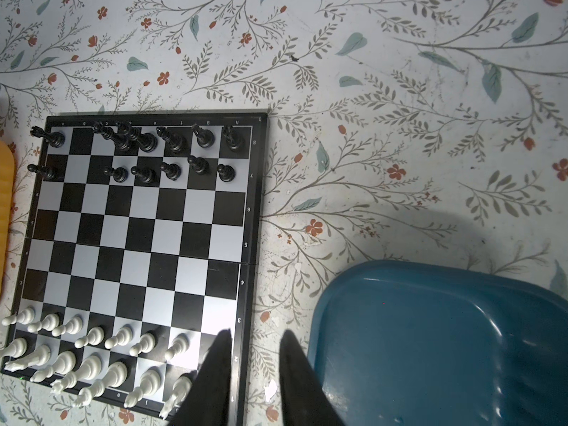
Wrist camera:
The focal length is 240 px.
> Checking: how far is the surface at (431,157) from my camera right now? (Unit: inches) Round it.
approx. 9 in
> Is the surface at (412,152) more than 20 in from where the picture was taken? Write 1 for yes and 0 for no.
0
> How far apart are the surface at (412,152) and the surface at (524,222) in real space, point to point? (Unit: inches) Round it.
approx. 4 in
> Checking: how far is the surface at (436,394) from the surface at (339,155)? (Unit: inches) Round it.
approx. 8 in
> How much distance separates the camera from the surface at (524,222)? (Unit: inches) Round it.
approx. 9 in
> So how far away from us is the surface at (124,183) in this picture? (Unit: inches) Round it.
approx. 10 in
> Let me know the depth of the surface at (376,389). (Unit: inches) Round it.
approx. 9 in
